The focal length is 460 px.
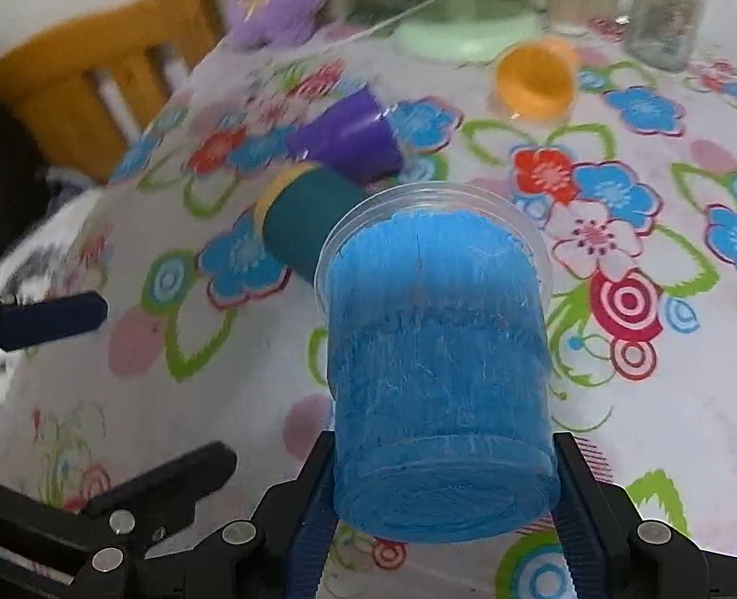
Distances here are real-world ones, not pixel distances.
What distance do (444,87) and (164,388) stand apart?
356 mm

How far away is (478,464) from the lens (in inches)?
3.24

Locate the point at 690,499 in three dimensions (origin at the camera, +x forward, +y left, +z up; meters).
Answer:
(0.183, -0.167, -0.106)

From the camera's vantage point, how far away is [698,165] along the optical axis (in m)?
0.310

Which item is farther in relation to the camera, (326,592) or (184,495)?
(326,592)

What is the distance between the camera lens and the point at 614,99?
1.219 ft

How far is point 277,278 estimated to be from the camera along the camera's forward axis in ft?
1.021

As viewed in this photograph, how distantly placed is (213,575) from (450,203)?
104mm

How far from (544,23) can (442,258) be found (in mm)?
529

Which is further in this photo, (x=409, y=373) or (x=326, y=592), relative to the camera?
(x=326, y=592)

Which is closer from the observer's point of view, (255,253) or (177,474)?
(177,474)

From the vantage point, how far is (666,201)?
0.293 metres

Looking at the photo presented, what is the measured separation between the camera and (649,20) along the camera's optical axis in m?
0.364

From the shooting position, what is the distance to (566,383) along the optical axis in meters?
0.235

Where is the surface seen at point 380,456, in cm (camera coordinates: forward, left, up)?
(8.7, -0.2, -3.1)

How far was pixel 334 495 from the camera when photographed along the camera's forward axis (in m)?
0.097

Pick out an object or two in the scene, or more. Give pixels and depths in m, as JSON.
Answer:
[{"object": "blue cup", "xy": [439, 368], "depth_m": 0.094}, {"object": "floral tablecloth", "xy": [711, 293], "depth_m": 0.244}]

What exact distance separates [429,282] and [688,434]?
0.202 m
